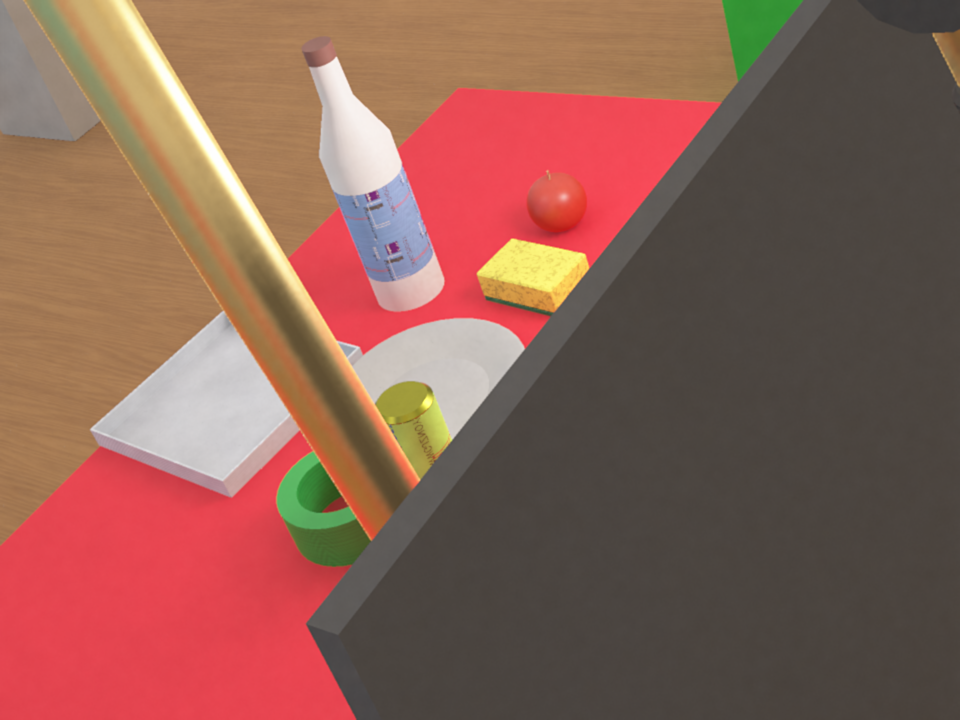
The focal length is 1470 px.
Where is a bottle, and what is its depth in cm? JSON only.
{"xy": [372, 190], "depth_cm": 148.1}
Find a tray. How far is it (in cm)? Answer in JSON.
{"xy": [205, 413], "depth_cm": 152.4}
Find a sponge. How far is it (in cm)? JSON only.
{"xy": [531, 276], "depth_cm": 148.9}
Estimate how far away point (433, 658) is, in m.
0.727
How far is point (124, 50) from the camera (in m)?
0.831
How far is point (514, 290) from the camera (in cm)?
149.9
